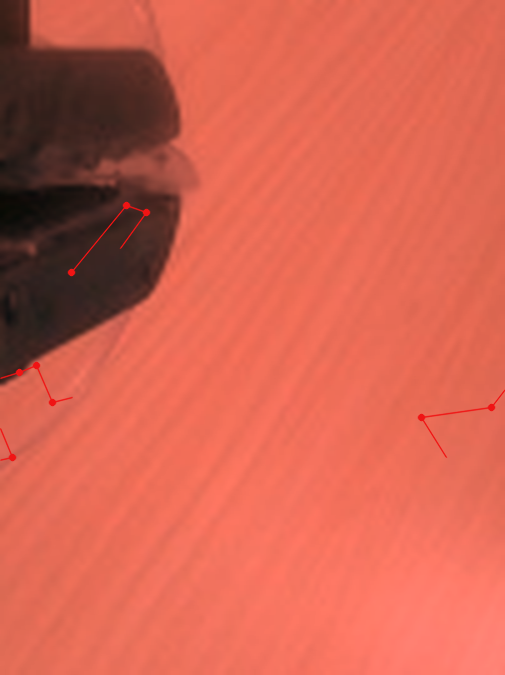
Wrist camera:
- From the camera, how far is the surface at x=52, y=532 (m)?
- 0.268 metres.
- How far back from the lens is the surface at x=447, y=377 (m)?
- 0.425 metres.
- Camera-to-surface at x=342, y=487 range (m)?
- 0.373 metres.
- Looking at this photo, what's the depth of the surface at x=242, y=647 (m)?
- 0.341 metres.
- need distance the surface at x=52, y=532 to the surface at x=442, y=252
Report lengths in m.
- 0.196 metres.
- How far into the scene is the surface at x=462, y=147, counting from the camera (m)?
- 0.408 metres.
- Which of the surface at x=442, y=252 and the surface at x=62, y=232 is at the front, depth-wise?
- The surface at x=62, y=232.
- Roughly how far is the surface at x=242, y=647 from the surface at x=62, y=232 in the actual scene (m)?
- 0.268 metres.
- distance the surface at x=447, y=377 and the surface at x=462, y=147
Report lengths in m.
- 0.085 metres.
